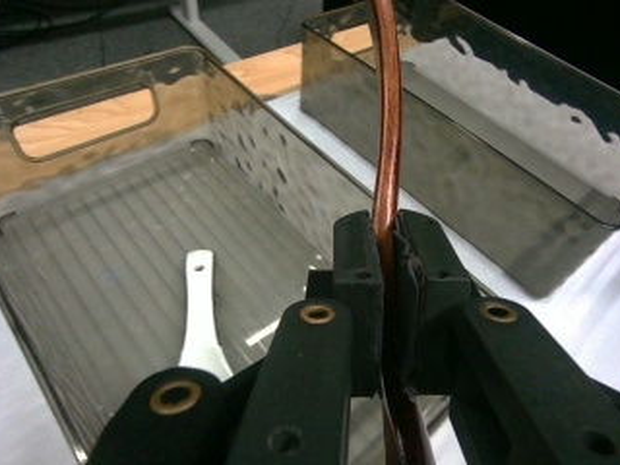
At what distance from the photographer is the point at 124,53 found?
4.982ft

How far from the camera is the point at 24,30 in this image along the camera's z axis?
153.9cm

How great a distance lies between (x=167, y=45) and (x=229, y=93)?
59.25 inches

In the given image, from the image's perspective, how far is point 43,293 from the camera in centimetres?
24.3

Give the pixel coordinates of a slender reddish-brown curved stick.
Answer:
(388, 124)

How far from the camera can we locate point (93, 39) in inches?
60.95

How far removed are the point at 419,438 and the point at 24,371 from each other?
216 mm

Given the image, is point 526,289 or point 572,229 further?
point 526,289

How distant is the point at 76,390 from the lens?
0.186 m

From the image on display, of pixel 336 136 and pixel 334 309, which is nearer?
pixel 334 309

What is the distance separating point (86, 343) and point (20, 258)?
73mm

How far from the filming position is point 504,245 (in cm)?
26.7

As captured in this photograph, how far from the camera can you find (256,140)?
0.276 meters

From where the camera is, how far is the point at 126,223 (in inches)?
10.95

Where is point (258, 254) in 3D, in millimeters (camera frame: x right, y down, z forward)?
(-32, 14, 271)

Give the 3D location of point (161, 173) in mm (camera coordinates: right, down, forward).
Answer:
(-105, -42, 308)

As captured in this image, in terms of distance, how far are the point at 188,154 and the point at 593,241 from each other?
275 mm
